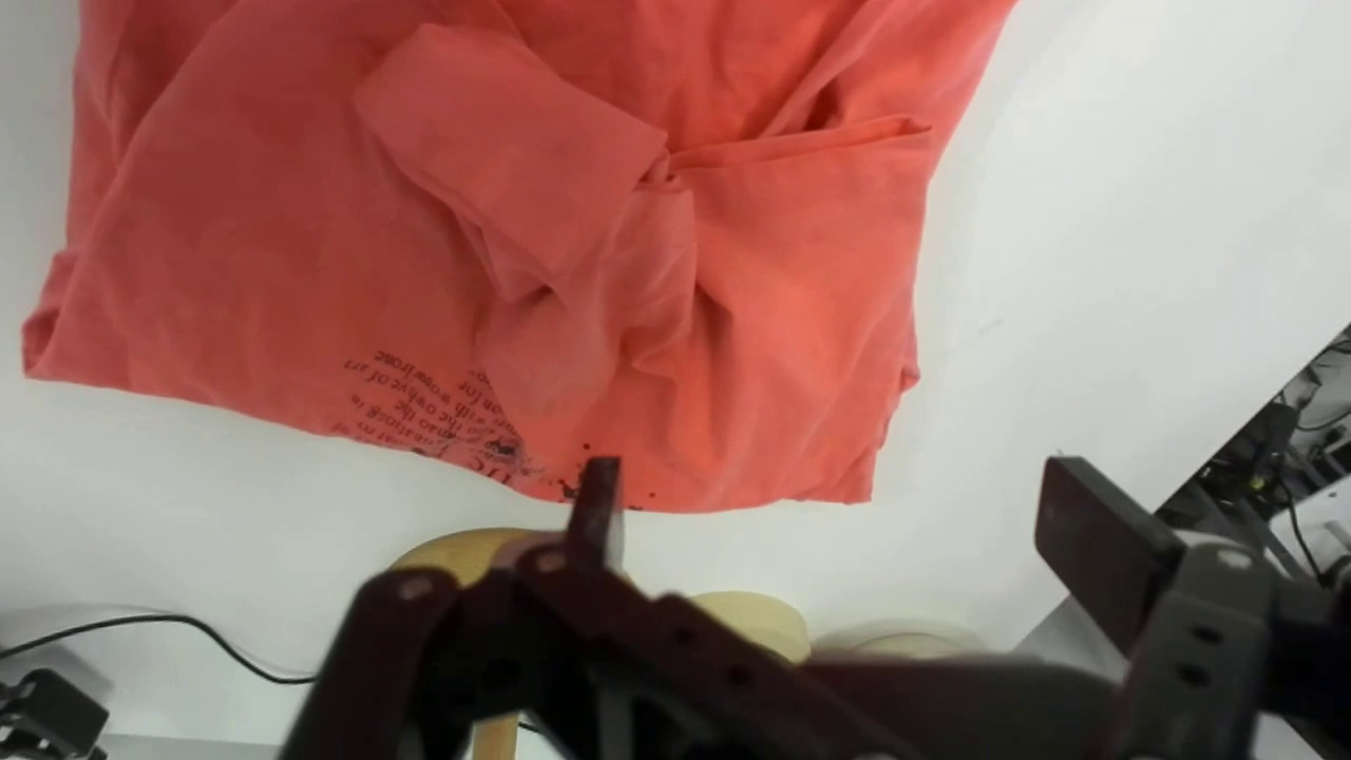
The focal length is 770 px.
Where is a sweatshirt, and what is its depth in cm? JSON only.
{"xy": [677, 422], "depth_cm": 35.4}
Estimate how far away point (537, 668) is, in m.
0.116
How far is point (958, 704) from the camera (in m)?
0.089
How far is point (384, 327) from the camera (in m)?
0.340
